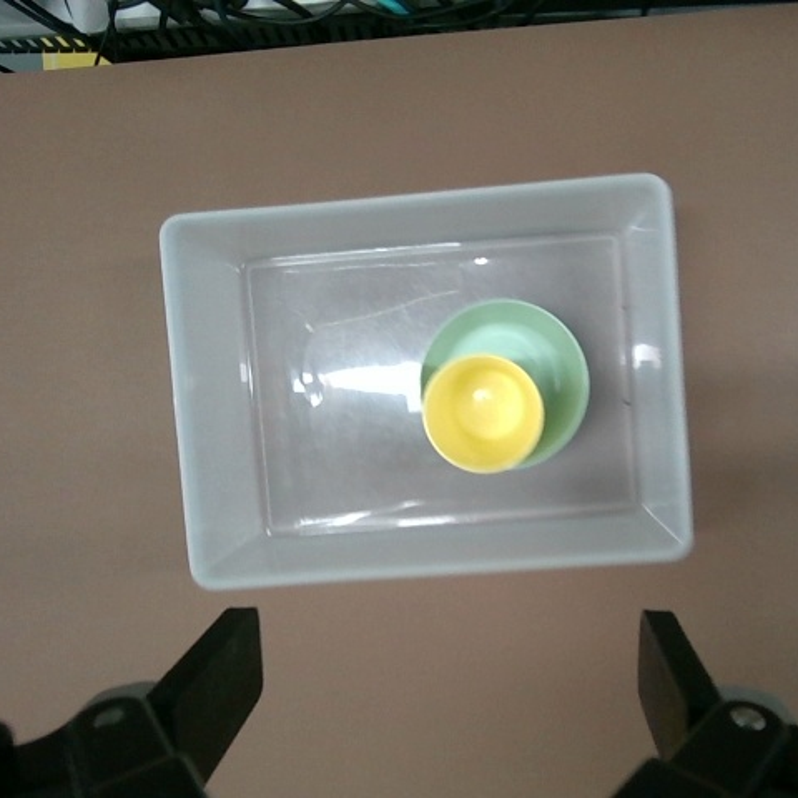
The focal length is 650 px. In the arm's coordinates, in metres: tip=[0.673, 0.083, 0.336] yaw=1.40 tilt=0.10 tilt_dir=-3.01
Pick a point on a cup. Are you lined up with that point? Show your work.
Cup: pixel (481, 414)
Spot straight below the gripper: (491, 486)
Offset right in the image ≈ -0.003 m
Offset up in the image ≈ 0.057 m
Image right, in the arm's axes = (cos(yaw), sin(yaw)) = (cos(1.40), sin(1.40)) = (0.170, 0.985)
Image up, in the arm's axes = (-sin(yaw), cos(yaw)) = (-0.985, 0.170)
Move = offset right · image right + offset up · image up = -0.003 · (0.170, 0.985) + 0.057 · (-0.985, 0.170) = (-0.057, 0.007) m
Goal = tip + move = (0.673, 0.083) + (-0.057, 0.007) = (0.616, 0.090) m
Length of the move = √((-0.057)² + 0.007²) = 0.057 m
Lined up (within 0.02 m)? 0.057 ≥ 0.02, so no
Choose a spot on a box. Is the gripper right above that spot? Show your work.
Box: pixel (205, 401)
Spot straight below the gripper: (491, 486)
Offset right in the image ≈ -0.194 m
Offset up in the image ≈ 0.070 m
Image right, in the arm's axes = (cos(yaw), sin(yaw)) = (cos(1.40), sin(1.40)) = (0.170, 0.985)
Image up, in the arm's axes = (-sin(yaw), cos(yaw)) = (-0.985, 0.170)
Move = offset right · image right + offset up · image up = -0.194 · (0.170, 0.985) + 0.070 · (-0.985, 0.170) = (-0.102, -0.179) m
Goal = tip + move = (0.673, 0.083) + (-0.102, -0.179) = (0.571, -0.096) m
Length of the move = √((-0.102)² + (-0.179)²) = 0.206 m
Lined up (within 0.02 m)? 0.206 ≥ 0.02, so no
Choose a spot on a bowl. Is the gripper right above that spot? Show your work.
Bowl: pixel (564, 364)
Spot straight below the gripper: (491, 486)
Offset right in the image ≈ 0.056 m
Offset up in the image ≈ 0.093 m
Image right, in the arm's axes = (cos(yaw), sin(yaw)) = (cos(1.40), sin(1.40)) = (0.170, 0.985)
Image up, in the arm's axes = (-sin(yaw), cos(yaw)) = (-0.985, 0.170)
Move = offset right · image right + offset up · image up = 0.056 · (0.170, 0.985) + 0.093 · (-0.985, 0.170) = (-0.082, 0.071) m
Goal = tip + move = (0.673, 0.083) + (-0.082, 0.071) = (0.591, 0.154) m
Length of the move = √((-0.082)² + 0.071²) = 0.108 m
Lined up (within 0.02 m)? 0.108 ≥ 0.02, so no
